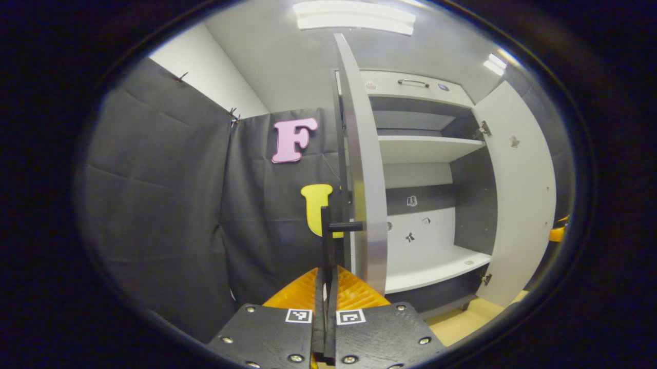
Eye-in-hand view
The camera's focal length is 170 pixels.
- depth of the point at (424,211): 44 centimeters
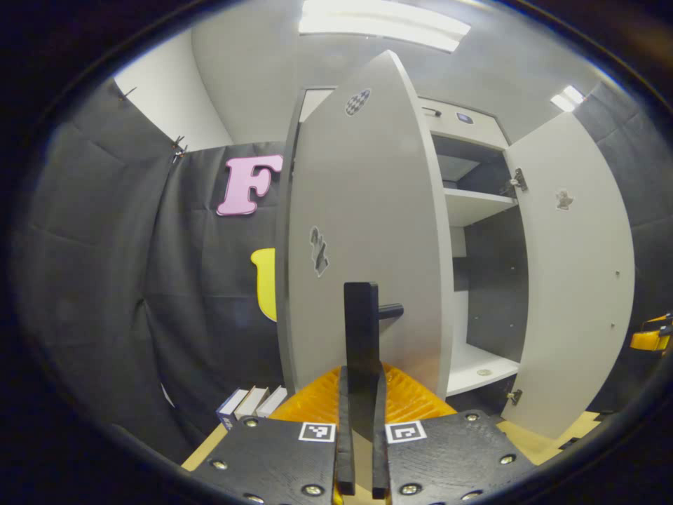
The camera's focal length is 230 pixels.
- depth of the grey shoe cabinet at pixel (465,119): 29 centimeters
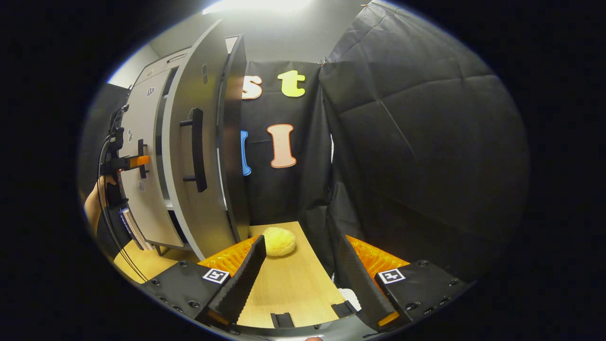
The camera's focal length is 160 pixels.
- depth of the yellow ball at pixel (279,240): 18 centimeters
